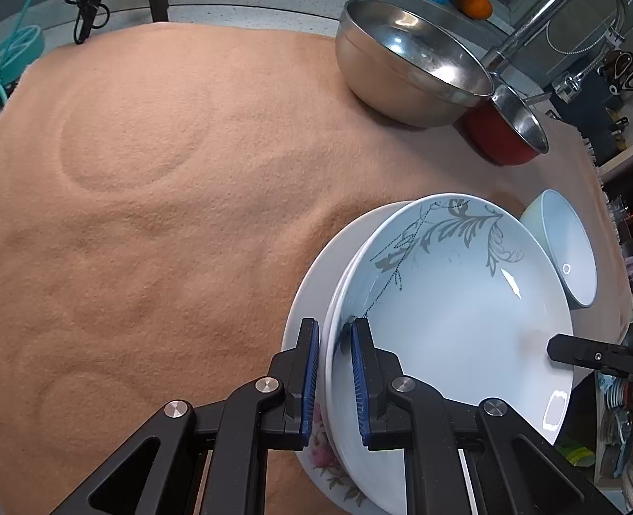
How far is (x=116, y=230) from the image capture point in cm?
13.9

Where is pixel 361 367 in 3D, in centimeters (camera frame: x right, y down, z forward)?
(1.3, 3.4, 8.7)

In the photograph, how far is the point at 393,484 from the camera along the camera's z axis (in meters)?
0.10

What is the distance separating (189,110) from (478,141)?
0.866ft

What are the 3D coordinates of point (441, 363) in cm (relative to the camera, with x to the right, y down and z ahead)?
(7.1, 6.1, 15.3)

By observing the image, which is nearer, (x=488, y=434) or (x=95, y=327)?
(x=488, y=434)

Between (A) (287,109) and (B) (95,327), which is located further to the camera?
(A) (287,109)

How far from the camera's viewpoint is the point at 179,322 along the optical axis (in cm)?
13.7

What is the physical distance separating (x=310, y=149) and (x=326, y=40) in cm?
16.6

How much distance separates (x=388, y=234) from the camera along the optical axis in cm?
13.2

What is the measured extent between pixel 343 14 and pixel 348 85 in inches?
2.44

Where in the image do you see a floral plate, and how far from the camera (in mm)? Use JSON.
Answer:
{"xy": [326, 462], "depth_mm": 112}

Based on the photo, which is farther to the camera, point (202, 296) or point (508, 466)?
point (202, 296)

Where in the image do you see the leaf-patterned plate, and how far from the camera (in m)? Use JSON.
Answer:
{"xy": [457, 316], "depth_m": 0.165}

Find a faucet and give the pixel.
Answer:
(545,9)

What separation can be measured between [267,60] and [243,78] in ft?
0.12

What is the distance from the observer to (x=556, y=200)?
0.680 ft

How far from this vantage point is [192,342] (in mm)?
136

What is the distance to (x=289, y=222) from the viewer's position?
0.17 meters

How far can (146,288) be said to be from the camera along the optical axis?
0.446 ft
